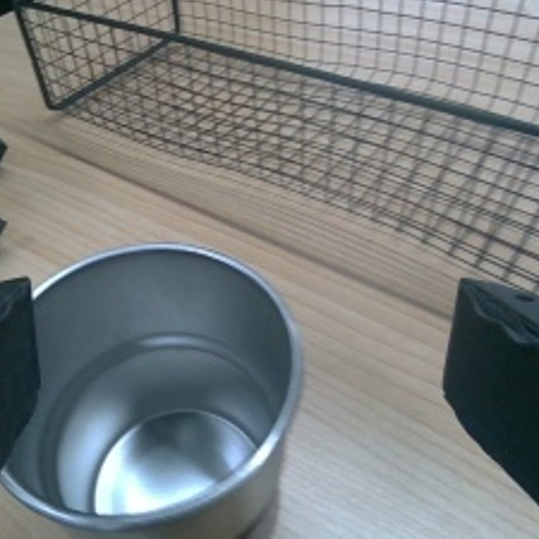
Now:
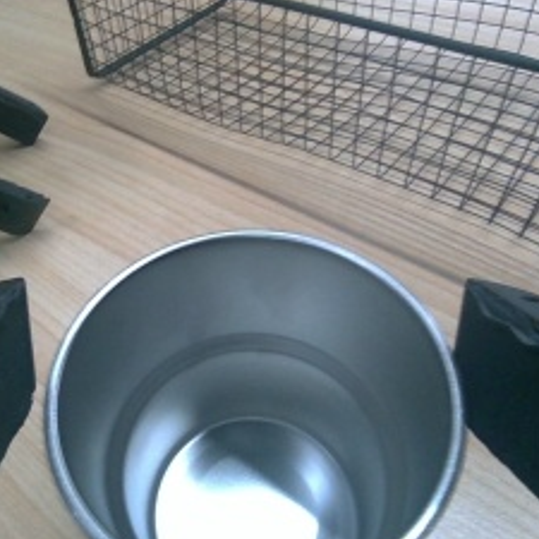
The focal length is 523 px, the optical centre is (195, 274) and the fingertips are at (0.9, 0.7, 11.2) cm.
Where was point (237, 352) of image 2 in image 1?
[159, 350]
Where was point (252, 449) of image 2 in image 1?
[183, 438]
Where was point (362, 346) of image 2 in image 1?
[249, 337]
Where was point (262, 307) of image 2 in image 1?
[173, 309]
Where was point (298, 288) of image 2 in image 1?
[198, 291]
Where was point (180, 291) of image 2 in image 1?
[100, 297]
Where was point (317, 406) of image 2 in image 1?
[227, 392]
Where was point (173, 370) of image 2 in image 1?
[102, 366]
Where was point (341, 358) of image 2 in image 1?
[237, 349]
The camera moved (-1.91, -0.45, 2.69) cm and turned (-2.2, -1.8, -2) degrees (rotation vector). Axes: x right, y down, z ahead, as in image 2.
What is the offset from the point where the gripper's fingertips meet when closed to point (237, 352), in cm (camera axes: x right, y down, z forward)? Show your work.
In image 1: (159, 350)
Lens distortion: small
Without the rotation = (159, 350) rotated by (2.2, 1.8, 2) degrees = (173, 328)
Parallax in x = 173 − 237 = -64 px
Pixels from centre = 173 − 195 = -22 px
Depth = (focal length × move right − pixels from centre × move ahead) / parallax = (523 × (-1.91) − (-22) × 2.69) / (-64) = (-998.93 − (-59.18)) / (-64) = -939.75 / (-64) = 14.7 cm
Right of the camera = (x − centre x) × depth / focal length = (237 − 195) × 14.7 / 523 = 1.2 cm
Down from the camera = (y − centre y) × depth / focal length = (352 − 274) × 14.7 / 523 = 2.2 cm
From the fingertips = (right, down, depth) − fingertips = (1.2, 2.2, 14.7) − (0.9, 0.7, 11.2) = (0.3, 1.5, 3.5) cm
Between the fingers? no
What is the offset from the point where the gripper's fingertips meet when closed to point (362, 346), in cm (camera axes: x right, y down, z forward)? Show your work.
In image 1: (249, 337)
Lens distortion: small
Without the rotation = (249, 337) rotated by (2.2, 1.8, 2) degrees = (264, 319)
Parallax in x = 264 − 362 = -98 px
Pixels from centre = 264 − 195 = 69 px
Depth = (focal length × move right − pixels from centre × move ahead) / parallax = (523 × (-1.91) − 69 × 2.69) / (-98) = (-998.93 − 185.61) / (-98) = -1184.54 / (-98) = 12.1 cm
Right of the camera = (x − centre x) × depth / focal length = (362 − 195) × 12.1 / 523 = 3.9 cm
Down from the camera = (y − centre y) × depth / focal length = (346 − 274) × 12.1 / 523 = 1.7 cm
From the fingertips = (right, down, depth) − fingertips = (3.9, 1.7, 12.1) − (0.9, 0.7, 11.2) = (3.0, 1.0, 0.9) cm
Between the fingers? maybe
